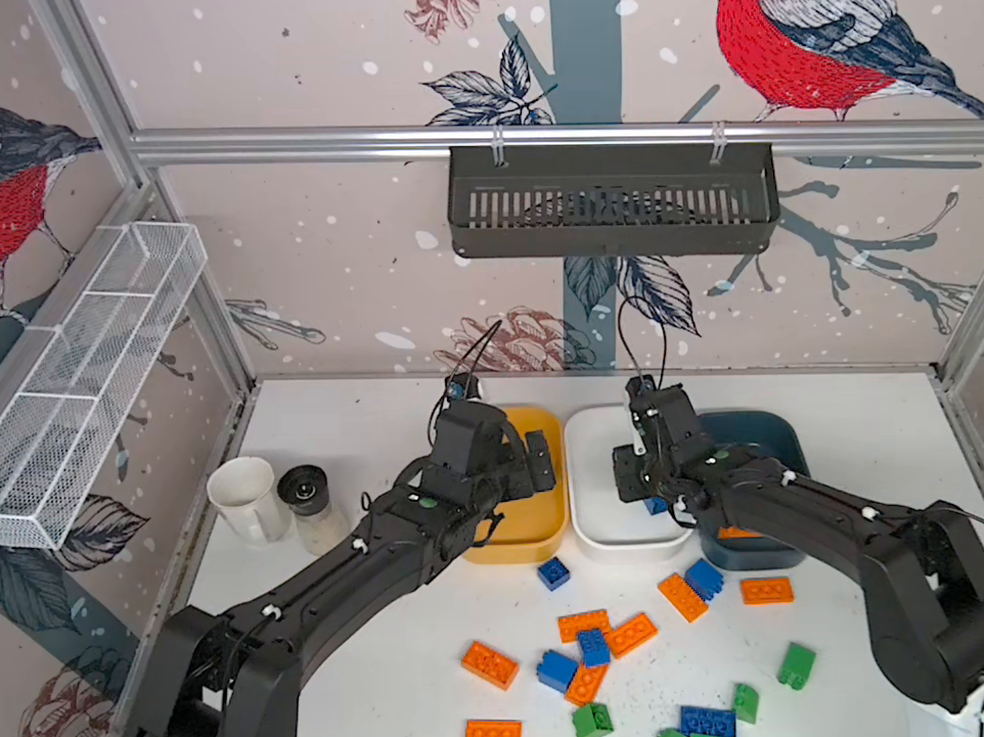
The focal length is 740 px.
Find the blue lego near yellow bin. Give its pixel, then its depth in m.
(553, 571), 0.979 m
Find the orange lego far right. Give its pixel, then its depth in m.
(753, 591), 0.972 m
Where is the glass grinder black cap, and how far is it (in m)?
(305, 486), 0.951 m
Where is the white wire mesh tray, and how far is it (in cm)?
(79, 365), 81.1 cm
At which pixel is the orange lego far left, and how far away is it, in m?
(489, 663), 0.905 m
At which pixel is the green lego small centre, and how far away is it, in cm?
(746, 698), 86.0 cm
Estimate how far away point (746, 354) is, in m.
1.25
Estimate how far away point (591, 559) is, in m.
1.01
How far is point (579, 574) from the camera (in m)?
0.99
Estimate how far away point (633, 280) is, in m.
1.16
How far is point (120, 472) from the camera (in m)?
0.96
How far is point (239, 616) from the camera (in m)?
0.49
